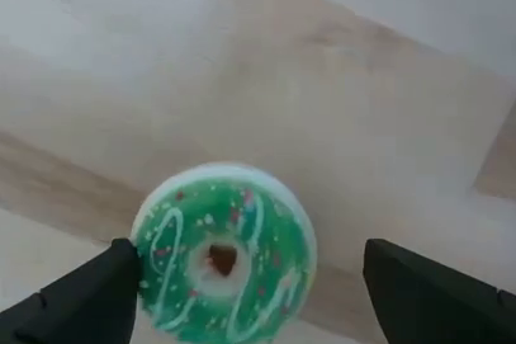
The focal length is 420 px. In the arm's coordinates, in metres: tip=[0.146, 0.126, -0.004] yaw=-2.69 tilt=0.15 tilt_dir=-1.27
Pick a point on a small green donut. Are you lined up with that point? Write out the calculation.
Small green donut: pixel (223, 255)
Where the gripper would land: (254, 256)
Offset right in the image ~ -0.009 m
Offset up in the image ~ 0.002 m
Image right, in the arm's axes = (cos(yaw), sin(yaw)) = (cos(-2.69), sin(-2.69)) = (-0.900, -0.436)
Image up, in the arm's axes = (-sin(yaw), cos(yaw)) = (0.436, -0.900)
Move = offset right * image right + offset up * image up = -0.009 * (-0.900, -0.436) + 0.002 * (0.436, -0.900) = (0.009, 0.002) m
Goal = tip + move = (0.146, 0.126) + (0.009, 0.002) = (0.155, 0.128) m
Distance to move = sqrt(0.009**2 + 0.002**2) = 0.009 m
Lined up (within 0.02 m)? 0.009 < 0.02, so yes
